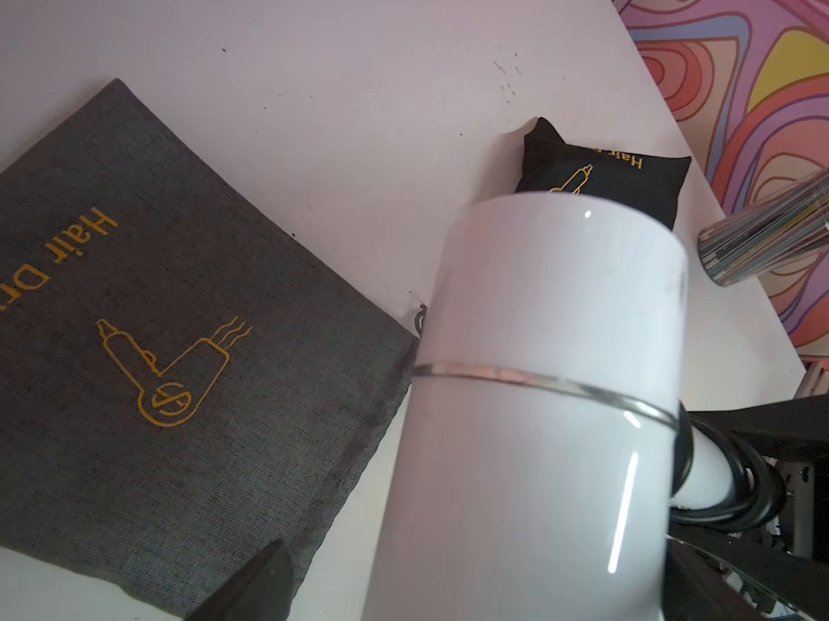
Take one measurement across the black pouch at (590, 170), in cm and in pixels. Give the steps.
Physical size ≈ 16.5 cm
Opposite edges: (524, 153), (678, 194)
Size in the image = √((678 - 524)² + (194 - 153)²) = 159 px
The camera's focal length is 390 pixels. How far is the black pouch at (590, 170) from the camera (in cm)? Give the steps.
Depth = focal length · physical size / size in the image = 390 · 16.5 / 159 = 40.5 cm
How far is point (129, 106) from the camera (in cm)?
24.0
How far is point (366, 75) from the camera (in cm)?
34.7
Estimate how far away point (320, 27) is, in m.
0.336
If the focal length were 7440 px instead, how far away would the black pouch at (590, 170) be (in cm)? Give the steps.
Depth = focal length · physical size / size in the image = 7440 · 16.5 / 159 = 772.1 cm
